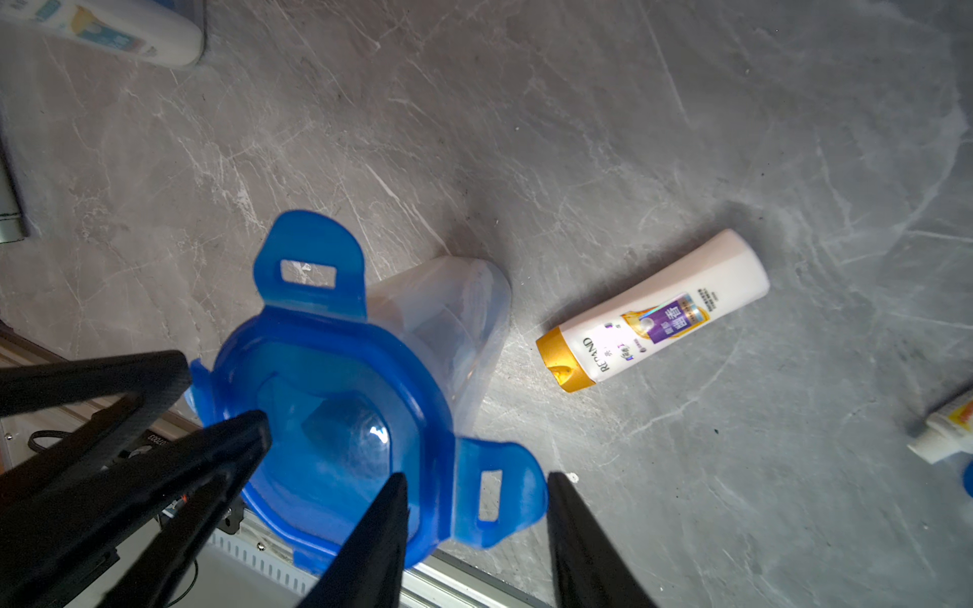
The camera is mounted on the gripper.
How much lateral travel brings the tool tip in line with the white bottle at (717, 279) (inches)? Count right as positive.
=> 4.7
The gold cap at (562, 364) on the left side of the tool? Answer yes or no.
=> No
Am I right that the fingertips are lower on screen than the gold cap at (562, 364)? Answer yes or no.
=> Yes
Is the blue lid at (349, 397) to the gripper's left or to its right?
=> left
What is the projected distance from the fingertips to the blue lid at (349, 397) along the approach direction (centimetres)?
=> 1.1
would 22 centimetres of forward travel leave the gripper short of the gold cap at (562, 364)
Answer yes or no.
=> No
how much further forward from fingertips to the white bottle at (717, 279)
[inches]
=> 3.7
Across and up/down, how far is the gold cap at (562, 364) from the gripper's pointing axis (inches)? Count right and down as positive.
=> (2.0, 1.5)
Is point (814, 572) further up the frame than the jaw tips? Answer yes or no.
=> No
